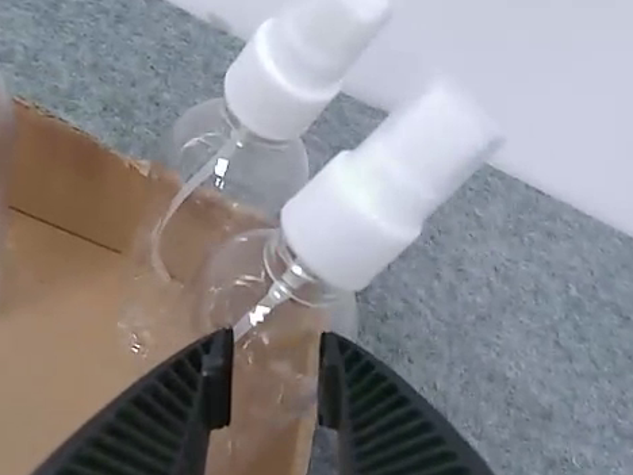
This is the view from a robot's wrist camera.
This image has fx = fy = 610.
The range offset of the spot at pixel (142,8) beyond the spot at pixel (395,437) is 0.25 meters.
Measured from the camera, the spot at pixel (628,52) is 0.34 meters away.
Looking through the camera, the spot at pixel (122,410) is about 0.10 meters away.
